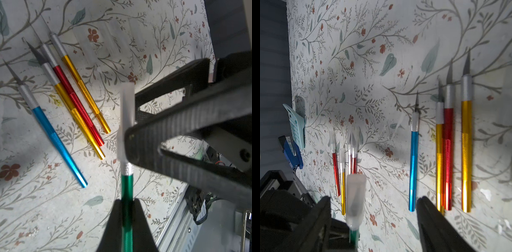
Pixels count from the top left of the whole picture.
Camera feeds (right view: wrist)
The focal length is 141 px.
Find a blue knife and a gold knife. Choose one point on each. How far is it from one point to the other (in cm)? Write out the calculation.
Blue knife: pixel (414, 166), depth ~ 16.5 cm
Gold knife: pixel (439, 162), depth ~ 14.2 cm
Gap across the image ~ 2.1 cm
Depth gap = 16.5 - 14.2 = 2.3 cm
Distance = sqrt(gap across the image**2 + depth gap**2) = sqrt(2.1**2 + 2.3**2) = 3.1 cm
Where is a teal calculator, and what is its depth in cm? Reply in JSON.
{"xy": [297, 126], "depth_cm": 48.1}
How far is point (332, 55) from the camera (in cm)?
31.1
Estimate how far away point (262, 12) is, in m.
0.557
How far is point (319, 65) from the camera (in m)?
0.363
